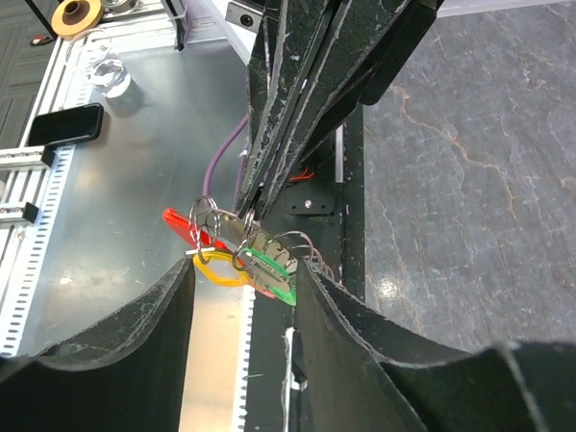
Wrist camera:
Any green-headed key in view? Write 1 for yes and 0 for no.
1
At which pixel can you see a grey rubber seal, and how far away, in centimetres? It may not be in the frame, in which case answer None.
None
